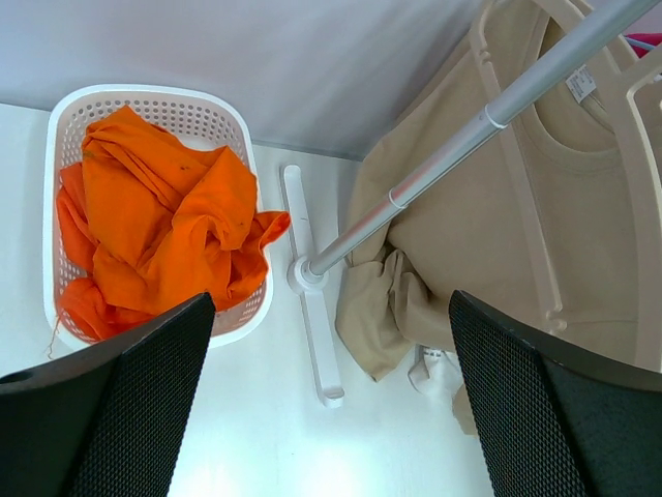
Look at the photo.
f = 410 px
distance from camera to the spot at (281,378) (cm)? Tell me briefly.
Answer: Approximately 54.0 cm.
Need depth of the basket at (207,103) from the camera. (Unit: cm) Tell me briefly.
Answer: That's 57.2 cm.
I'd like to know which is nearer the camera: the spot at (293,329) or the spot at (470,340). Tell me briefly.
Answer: The spot at (470,340).
